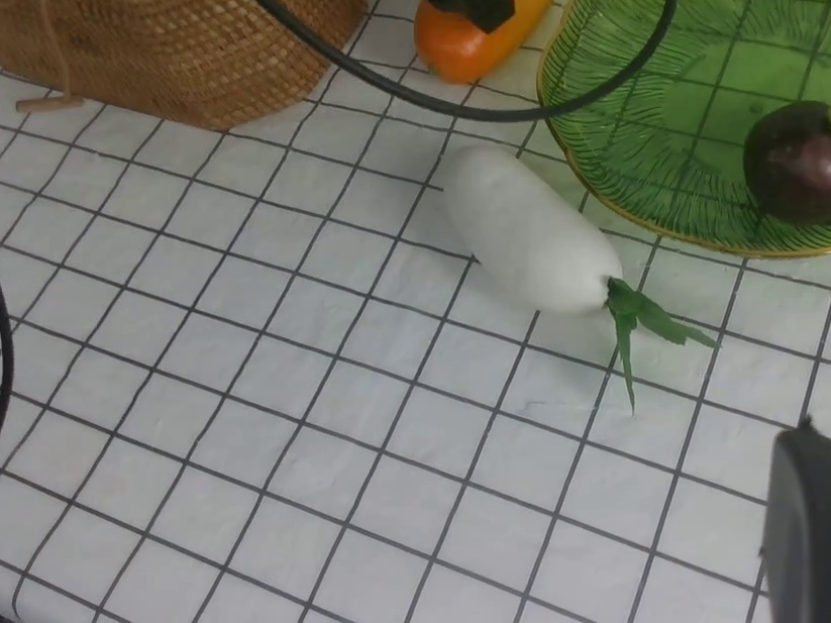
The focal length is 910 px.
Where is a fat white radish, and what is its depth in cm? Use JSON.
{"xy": [531, 234], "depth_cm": 45.7}
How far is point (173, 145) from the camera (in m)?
0.590
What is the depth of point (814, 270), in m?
0.480
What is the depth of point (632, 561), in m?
0.420
